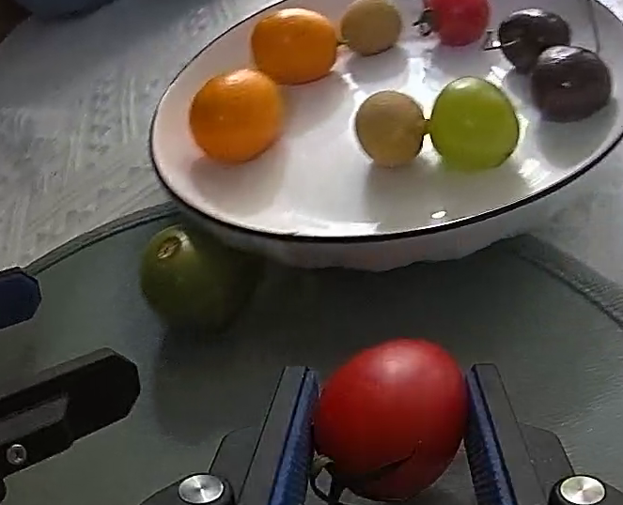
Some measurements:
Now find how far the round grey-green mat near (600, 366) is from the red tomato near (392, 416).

6.5 centimeters

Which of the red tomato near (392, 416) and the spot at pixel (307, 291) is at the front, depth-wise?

the red tomato near (392, 416)

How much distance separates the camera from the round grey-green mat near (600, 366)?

13.2 centimeters

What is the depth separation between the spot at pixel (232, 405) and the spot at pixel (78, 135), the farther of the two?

12.7 centimeters

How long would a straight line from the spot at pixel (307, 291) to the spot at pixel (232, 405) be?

4.2 centimeters

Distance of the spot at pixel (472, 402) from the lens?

10.5 centimeters

